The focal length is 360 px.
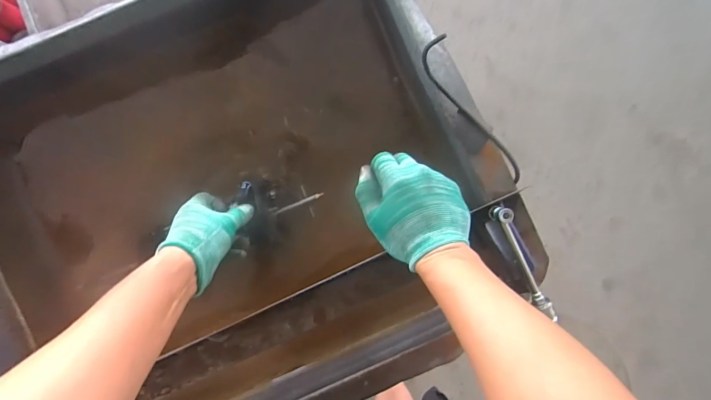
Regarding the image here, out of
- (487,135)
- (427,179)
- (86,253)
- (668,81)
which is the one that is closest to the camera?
(427,179)

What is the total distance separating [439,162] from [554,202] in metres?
0.84

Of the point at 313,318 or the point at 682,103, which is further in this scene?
the point at 682,103

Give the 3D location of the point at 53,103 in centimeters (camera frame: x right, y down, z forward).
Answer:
(-48.8, -15.6, 58.0)

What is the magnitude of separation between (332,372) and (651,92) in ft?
4.53

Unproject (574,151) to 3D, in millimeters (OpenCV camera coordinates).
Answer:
(740, -165, 1195)

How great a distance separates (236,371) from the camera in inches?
27.87

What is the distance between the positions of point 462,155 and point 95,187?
0.59 m

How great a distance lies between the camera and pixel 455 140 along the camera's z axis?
0.46m

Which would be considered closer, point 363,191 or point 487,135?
point 363,191

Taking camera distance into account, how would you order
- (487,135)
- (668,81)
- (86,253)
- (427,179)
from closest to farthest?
(427,179) < (487,135) < (86,253) < (668,81)

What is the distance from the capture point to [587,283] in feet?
3.96

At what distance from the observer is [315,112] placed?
0.64m

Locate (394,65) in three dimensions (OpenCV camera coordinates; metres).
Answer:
(0.060, -0.209, 0.551)

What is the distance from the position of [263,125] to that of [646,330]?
140.2 cm

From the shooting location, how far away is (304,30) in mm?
621

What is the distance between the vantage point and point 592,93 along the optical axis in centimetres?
118.5

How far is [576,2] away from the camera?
118.6cm

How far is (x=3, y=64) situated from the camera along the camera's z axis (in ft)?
1.56

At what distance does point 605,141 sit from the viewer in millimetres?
1186

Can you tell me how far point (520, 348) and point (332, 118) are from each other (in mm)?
489

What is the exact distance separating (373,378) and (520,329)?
23.8cm

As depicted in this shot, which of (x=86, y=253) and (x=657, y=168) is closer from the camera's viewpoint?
(x=86, y=253)
